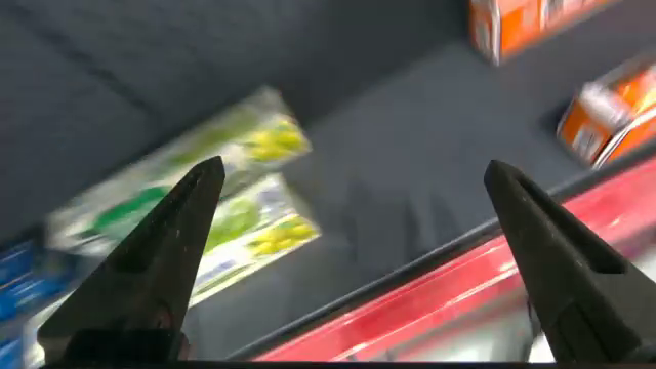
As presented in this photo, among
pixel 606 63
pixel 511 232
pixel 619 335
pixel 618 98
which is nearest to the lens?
pixel 619 335

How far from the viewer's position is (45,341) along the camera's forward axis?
6.3 cm

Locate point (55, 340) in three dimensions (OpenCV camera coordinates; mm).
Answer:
(-52, 29, 63)

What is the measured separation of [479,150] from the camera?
250 mm

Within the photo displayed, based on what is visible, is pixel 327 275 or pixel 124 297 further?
pixel 327 275

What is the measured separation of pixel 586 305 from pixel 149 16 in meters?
0.37

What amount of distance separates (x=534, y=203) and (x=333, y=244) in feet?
0.55

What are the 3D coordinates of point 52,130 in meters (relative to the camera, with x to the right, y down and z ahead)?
(-0.296, -0.060, 0.353)

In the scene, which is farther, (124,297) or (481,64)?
(481,64)

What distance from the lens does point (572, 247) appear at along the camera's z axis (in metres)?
0.09

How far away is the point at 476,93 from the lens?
0.27 metres

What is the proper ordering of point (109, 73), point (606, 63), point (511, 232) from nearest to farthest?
1. point (511, 232)
2. point (606, 63)
3. point (109, 73)

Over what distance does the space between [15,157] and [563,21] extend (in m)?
0.55

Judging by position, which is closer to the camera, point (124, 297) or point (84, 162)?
point (124, 297)

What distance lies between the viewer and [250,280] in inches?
10.42

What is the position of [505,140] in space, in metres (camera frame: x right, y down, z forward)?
(0.130, -0.034, 0.247)

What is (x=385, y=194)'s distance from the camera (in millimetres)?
259

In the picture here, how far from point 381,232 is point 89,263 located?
0.29m

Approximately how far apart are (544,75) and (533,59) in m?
0.02

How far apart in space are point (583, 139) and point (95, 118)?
1.460ft

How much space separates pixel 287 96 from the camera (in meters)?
0.33

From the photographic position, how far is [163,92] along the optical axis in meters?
0.37

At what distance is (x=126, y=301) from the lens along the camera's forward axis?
7.1cm
